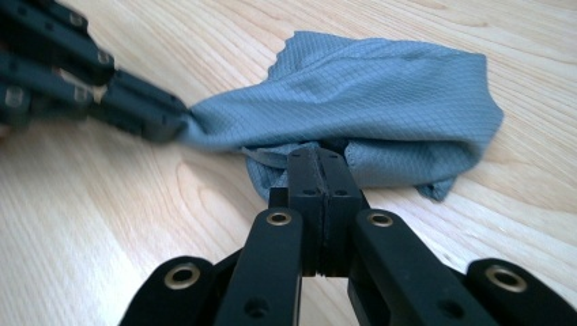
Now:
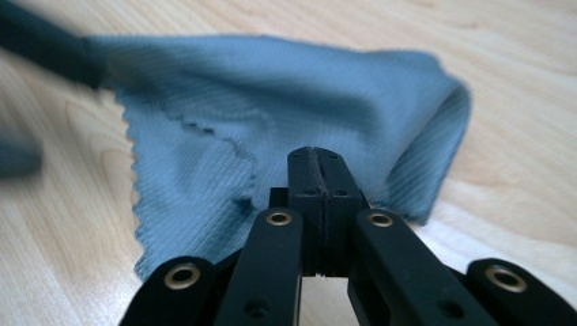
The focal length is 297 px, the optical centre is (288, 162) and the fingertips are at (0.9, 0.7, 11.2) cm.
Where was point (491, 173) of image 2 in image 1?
[502, 151]
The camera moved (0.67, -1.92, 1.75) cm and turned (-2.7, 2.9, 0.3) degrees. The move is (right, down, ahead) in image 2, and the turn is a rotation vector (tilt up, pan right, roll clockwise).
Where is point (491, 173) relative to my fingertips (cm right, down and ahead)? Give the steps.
In image 1: (502, 151)
Lens distortion: small
Without the rotation = (502, 151) rotated by (2.7, -2.9, -0.3) degrees = (480, 137)
Parallax in y = 137 - 173 = -36 px
Pixels from centre = 137 - 162 = -25 px
Depth = (focal length * move down - pixels from centre * move ahead) / parallax = (297 * (-1.92) - (-25) * 1.75) / (-36) = (-570.24 - (-43.75)) / (-36) = -526.49 / (-36) = 14.6 cm
Right of the camera = (x - centre x) * depth / focal length = (491 - 288) * 14.6 / 297 = 10.0 cm
Down from the camera = (y - centre y) * depth / focal length = (173 - 162) * 14.6 / 297 = 0.5 cm
From the fingertips = (right, down, depth) - fingertips = (10.0, 0.5, 14.6) - (0.9, 0.7, 11.2) = (9.1, -0.2, 3.4) cm
Between the fingers? no
